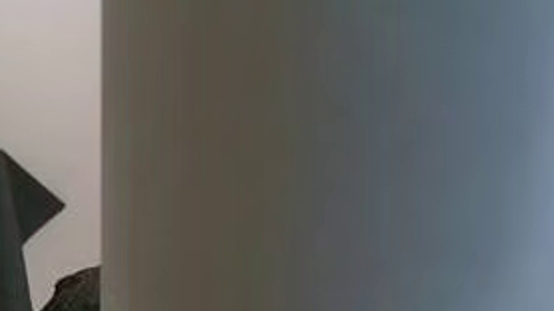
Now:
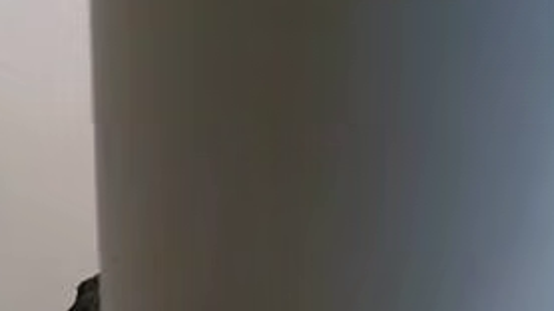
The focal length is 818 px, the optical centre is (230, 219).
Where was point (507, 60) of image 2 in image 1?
out of view
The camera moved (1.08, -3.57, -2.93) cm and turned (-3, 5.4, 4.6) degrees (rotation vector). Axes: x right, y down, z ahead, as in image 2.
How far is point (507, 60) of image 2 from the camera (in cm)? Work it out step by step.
Match in image 1: out of view, so can't triangulate
Depth by eye ≈ 5.0 cm
